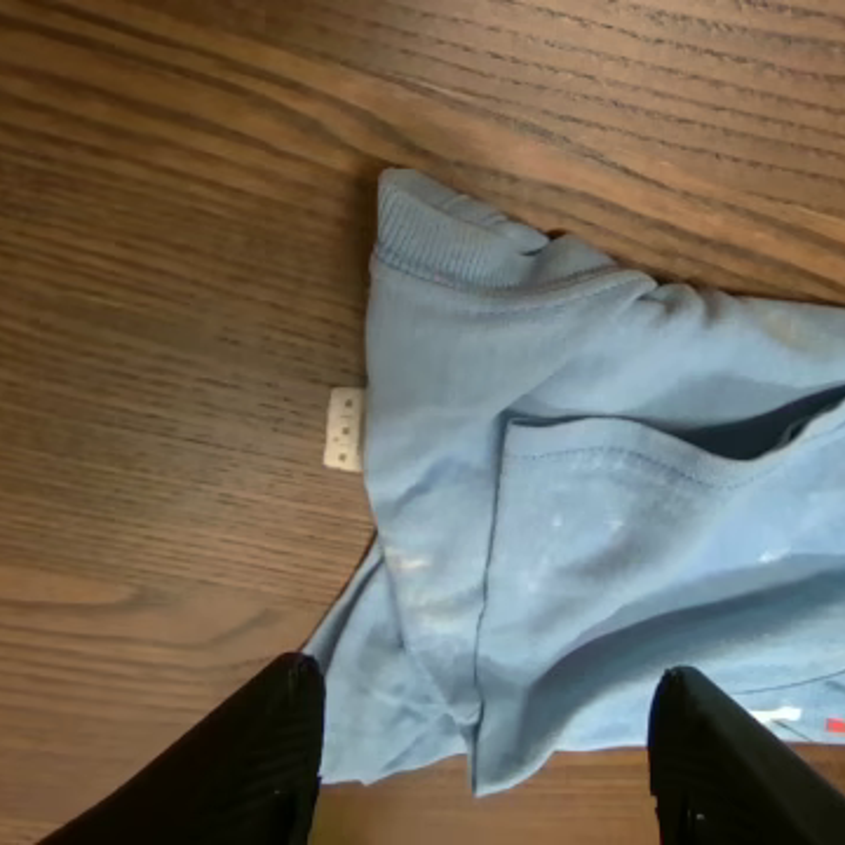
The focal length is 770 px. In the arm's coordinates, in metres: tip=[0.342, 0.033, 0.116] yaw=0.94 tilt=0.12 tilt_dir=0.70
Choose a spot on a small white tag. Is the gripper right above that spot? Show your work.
Small white tag: pixel (346, 397)
Going straight down, the gripper lands at: (435, 334)
Error right in the image: about -0.025 m
Error up in the image: about -0.018 m
Image right, in the arm's axes = (cos(yaw), sin(yaw)) = (cos(0.94), sin(0.94)) = (0.590, 0.808)
Image up, in the arm's axes = (-sin(yaw), cos(yaw)) = (-0.808, 0.590)
Move = error right * image right + error up * image up = -0.025 * (0.590, 0.808) + (-0.018) * (-0.808, 0.590) = (0.000, -0.031) m
Target = tip + move = (0.342, 0.033) + (0.000, -0.031) = (0.342, 0.002) m
Length of the move = sqrt(0.000^2 + (-0.031)^2) = 0.031 m
Lined up (within 0.02 m)? 0.031 >= 0.02, so no
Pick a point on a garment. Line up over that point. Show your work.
Garment: pixel (796, 496)
Going straight down, the gripper lands at: (435, 334)
Error right in the image: about 0.105 m
Error up in the image: about -0.049 m
Image right, in the arm's axes = (cos(yaw), sin(yaw)) = (cos(0.94), sin(0.94)) = (0.590, 0.808)
Image up, in the arm's axes = (-sin(yaw), cos(yaw)) = (-0.808, 0.590)
Move = error right * image right + error up * image up = 0.105 * (0.590, 0.808) + (-0.049) * (-0.808, 0.590) = (0.102, 0.056) m
Target = tip + move = (0.342, 0.033) + (0.102, 0.056) = (0.444, 0.089) m
Length of the move = sqrt(0.102^2 + 0.056^2) = 0.116 m
Lined up already (within 0.02 m)? 0.116 >= 0.02, so no
